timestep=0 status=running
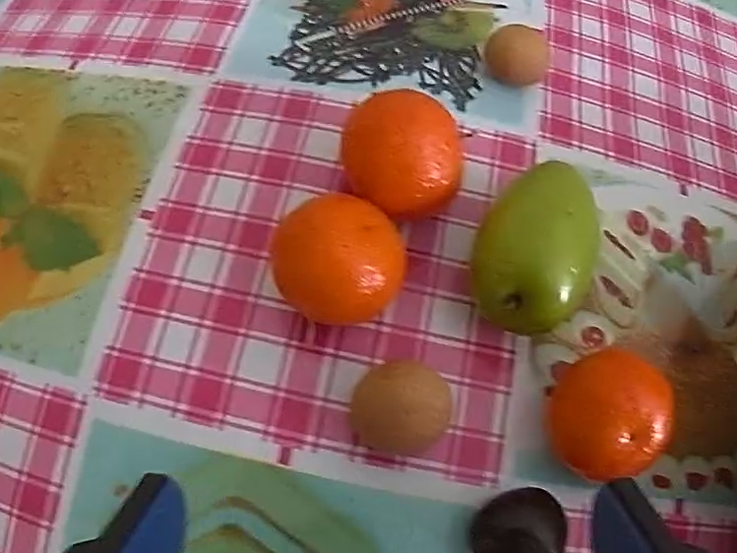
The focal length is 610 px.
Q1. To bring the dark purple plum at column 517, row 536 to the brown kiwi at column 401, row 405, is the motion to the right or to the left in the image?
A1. Left.

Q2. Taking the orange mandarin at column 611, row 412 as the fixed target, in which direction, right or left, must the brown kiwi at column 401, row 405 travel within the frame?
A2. Right.

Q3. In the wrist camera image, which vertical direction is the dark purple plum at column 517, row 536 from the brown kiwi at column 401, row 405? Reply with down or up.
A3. Down.

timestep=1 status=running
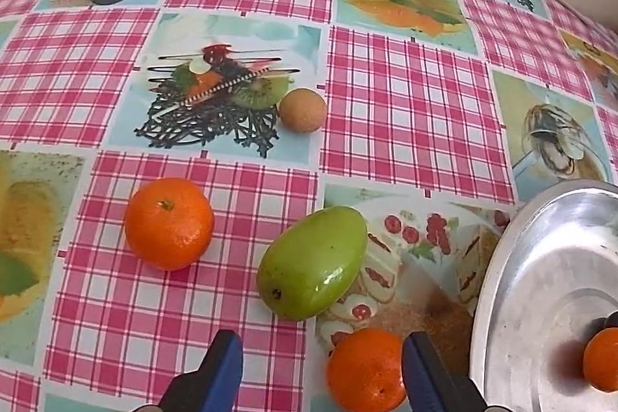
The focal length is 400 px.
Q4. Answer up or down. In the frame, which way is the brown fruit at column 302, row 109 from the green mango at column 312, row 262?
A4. Up.

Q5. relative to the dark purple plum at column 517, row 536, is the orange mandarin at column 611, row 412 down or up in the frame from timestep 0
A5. Up.

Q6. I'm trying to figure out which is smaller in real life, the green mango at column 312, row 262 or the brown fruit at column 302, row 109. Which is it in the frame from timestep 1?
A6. The brown fruit.

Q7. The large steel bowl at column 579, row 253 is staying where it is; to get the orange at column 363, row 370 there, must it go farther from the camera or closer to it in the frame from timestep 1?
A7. Farther.

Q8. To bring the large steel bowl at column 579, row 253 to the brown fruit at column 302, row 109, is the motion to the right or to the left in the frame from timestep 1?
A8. Left.

